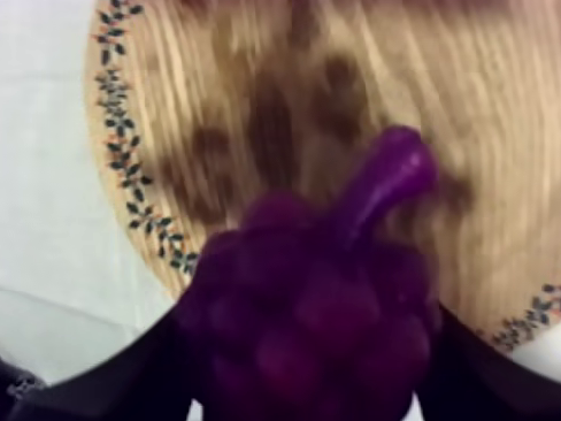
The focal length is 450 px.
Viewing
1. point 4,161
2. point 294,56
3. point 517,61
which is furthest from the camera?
point 4,161

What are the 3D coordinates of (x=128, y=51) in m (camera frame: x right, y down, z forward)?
(-0.083, -0.085, 0.220)

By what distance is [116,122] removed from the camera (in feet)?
0.774

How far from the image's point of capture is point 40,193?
0.280m

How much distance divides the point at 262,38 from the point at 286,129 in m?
0.047

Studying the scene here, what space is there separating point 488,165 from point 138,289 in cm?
22.4

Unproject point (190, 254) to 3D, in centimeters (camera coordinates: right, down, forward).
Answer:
(-5.2, 2.5, 25.2)

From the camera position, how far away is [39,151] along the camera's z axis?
0.878ft

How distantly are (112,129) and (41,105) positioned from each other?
6.6cm

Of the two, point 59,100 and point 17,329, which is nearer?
point 59,100

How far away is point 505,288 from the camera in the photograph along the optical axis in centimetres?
21.1

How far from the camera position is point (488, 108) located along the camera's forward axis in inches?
7.36

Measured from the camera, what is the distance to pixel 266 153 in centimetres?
22.4

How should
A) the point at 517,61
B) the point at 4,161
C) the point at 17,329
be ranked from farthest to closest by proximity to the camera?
the point at 17,329 → the point at 4,161 → the point at 517,61

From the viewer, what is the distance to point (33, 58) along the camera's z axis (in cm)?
24.5

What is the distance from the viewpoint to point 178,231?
0.819ft

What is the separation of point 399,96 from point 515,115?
0.185ft

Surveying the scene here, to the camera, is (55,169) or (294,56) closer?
(294,56)

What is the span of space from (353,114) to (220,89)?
0.068 meters

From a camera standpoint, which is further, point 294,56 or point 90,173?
point 90,173

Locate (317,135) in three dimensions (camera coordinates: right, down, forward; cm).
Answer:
(1.8, -3.6, 21.4)

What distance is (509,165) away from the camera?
19.3 centimetres

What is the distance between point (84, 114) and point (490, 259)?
244mm
